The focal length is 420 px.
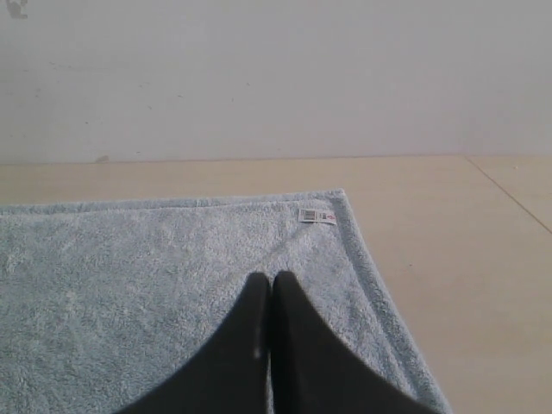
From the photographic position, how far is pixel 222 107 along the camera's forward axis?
645mm

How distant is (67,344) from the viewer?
1.145ft

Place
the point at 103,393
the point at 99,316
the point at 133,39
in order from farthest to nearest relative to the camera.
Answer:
the point at 133,39, the point at 99,316, the point at 103,393

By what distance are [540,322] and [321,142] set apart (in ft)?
1.297

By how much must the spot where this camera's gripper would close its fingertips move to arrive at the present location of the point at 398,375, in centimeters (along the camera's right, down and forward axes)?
(9.4, 11.1, 20.6)

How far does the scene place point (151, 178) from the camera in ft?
2.080

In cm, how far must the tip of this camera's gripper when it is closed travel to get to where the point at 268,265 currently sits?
32.5

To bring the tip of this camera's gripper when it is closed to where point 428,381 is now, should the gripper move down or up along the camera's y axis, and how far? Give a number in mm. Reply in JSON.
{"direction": "down", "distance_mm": 114}

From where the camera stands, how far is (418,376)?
0.326 m

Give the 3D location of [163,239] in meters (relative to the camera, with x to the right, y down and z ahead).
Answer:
(-0.126, 0.059, 0.484)

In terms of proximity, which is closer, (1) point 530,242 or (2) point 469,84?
(1) point 530,242

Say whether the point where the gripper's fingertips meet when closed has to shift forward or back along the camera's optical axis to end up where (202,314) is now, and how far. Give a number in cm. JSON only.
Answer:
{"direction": "forward", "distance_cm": 25.8}

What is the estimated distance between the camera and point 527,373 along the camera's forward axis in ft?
1.085

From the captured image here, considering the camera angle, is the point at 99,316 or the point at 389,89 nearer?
the point at 99,316

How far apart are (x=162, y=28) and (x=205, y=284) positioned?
0.364 m

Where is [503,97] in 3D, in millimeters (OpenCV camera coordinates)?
(348, -138, 653)

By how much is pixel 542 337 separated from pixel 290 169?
15.50 inches

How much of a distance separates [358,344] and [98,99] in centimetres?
50.3

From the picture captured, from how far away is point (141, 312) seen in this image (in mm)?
381

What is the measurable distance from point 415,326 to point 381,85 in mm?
380

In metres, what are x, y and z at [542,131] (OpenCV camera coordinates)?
(0.430, -0.090, 0.688)

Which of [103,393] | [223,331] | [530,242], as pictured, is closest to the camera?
[223,331]

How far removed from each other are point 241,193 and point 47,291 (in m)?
0.264

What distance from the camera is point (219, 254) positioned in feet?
1.507

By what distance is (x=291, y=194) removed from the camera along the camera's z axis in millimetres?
585

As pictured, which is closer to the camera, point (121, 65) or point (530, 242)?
point (530, 242)

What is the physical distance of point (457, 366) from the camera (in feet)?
1.102
